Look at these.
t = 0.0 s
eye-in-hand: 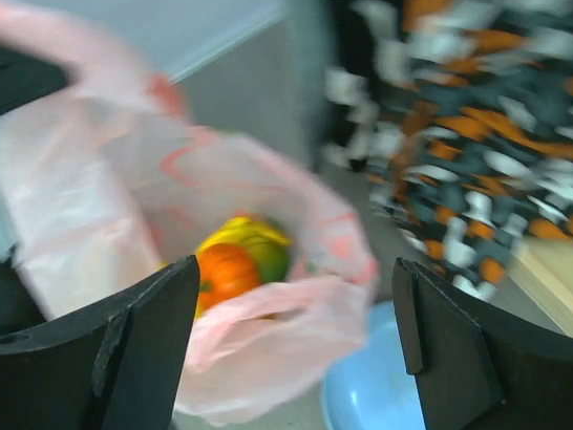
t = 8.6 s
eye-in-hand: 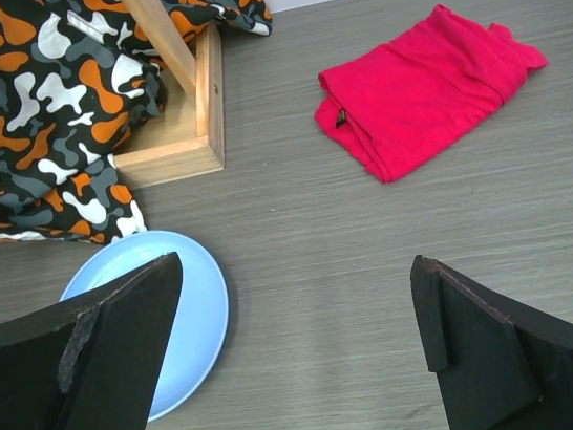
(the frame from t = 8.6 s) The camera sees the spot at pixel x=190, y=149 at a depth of 473 millimetres.
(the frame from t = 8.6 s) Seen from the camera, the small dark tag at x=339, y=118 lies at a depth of 482 millimetres.
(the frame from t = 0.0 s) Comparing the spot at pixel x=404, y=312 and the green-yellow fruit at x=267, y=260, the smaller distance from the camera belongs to the spot at pixel x=404, y=312.
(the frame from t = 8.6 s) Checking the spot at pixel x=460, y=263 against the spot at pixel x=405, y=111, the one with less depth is the spot at pixel x=460, y=263.
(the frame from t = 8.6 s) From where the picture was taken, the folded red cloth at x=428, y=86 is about 469 millimetres away.
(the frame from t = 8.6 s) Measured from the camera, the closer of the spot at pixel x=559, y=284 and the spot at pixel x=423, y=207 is the spot at pixel x=559, y=284.
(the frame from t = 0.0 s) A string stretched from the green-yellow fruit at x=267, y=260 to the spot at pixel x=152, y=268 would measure 130 millimetres.
